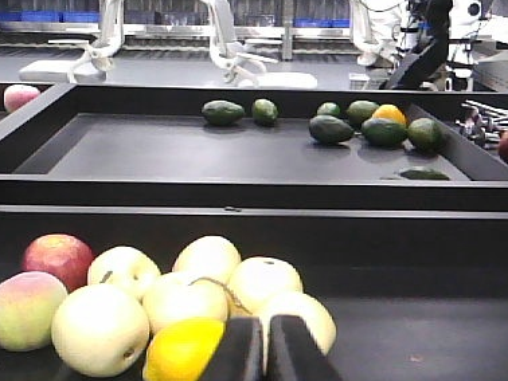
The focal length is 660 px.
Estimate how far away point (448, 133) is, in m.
1.30
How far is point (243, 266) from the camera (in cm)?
68.9
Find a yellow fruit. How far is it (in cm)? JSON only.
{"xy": [180, 348], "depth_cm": 56.3}
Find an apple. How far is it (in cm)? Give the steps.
Pixel: (100, 326)
Edge pixels: (67, 297), (133, 362)
Size in pixels = √((133 - 67)² + (362 - 297)²) = 93 px
Actual size ≈ 8.4 cm
Depth = focal length × actual size / size in pixels = 660 × 8.4 / 93 = 59.6 cm
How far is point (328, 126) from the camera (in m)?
1.36
